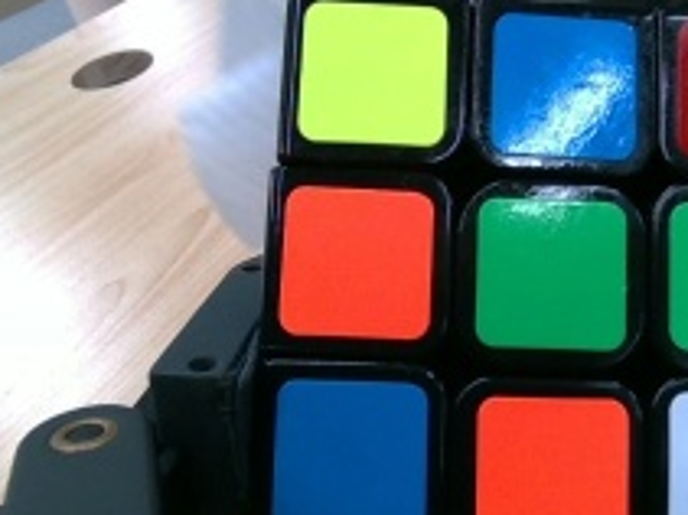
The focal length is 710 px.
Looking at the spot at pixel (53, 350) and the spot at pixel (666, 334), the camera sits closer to the spot at pixel (666, 334).
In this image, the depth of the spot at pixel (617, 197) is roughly 7cm.
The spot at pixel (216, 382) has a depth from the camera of 7cm.
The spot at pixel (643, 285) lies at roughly 7cm from the camera.
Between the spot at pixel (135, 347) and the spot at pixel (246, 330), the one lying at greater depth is the spot at pixel (135, 347).
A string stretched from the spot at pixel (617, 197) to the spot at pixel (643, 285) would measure 1cm.
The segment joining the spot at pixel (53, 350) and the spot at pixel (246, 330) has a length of 21cm.
